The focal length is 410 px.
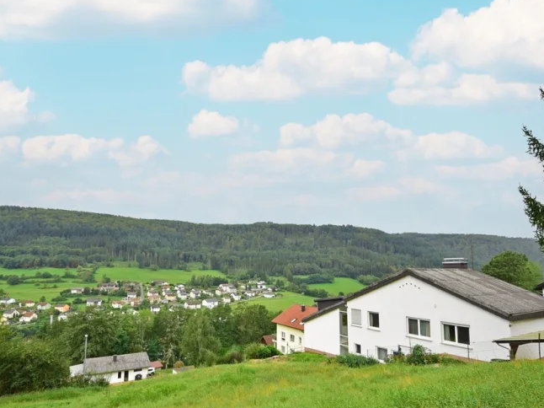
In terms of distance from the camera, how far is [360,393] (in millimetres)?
9123

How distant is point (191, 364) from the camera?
64.9 meters

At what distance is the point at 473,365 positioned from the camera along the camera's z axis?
1311cm

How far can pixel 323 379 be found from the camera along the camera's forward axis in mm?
13406

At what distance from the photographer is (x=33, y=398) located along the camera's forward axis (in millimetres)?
19101

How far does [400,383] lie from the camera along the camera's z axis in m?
10.1

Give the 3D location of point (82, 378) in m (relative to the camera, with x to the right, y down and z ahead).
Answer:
(-10.87, 10.11, 23.75)

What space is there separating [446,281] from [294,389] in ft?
44.7

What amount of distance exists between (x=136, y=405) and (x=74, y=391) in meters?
9.52

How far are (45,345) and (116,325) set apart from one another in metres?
49.0

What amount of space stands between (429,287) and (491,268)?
32.4m

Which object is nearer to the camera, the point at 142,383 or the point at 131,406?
the point at 131,406

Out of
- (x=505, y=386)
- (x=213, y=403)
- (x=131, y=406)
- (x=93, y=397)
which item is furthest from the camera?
(x=93, y=397)

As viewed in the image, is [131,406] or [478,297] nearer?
[131,406]

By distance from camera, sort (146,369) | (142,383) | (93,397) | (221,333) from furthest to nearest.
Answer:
(221,333) > (146,369) > (142,383) > (93,397)

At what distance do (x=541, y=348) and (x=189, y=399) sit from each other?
16.0 meters

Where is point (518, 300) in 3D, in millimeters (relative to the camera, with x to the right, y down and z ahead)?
(12729, 4986, 20103)

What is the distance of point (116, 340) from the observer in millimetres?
69940

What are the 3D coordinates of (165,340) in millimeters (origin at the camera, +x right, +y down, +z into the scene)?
(-20151, 25965, 77673)

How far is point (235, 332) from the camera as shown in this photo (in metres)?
76.1

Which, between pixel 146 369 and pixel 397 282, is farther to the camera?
pixel 146 369

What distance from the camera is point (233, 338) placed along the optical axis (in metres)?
75.7

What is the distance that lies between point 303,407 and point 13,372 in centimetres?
2069
